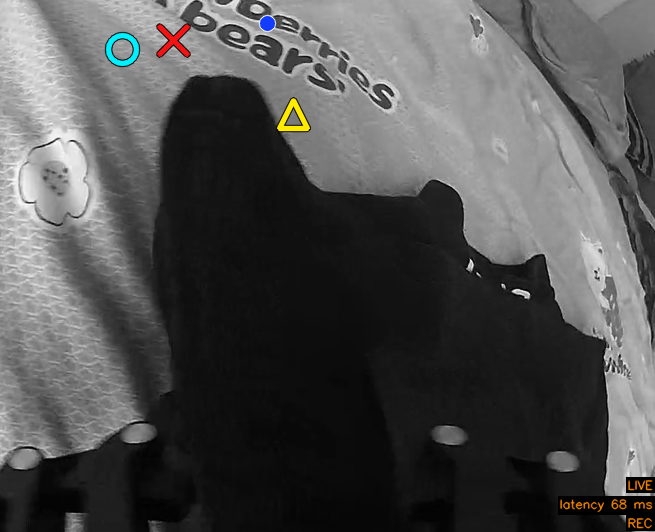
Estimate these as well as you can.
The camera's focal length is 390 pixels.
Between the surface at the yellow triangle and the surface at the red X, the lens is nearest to the surface at the red X.
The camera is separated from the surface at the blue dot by 19 centimetres.
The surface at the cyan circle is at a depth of 13 centimetres.
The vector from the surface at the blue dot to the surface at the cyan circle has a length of 9 centimetres.
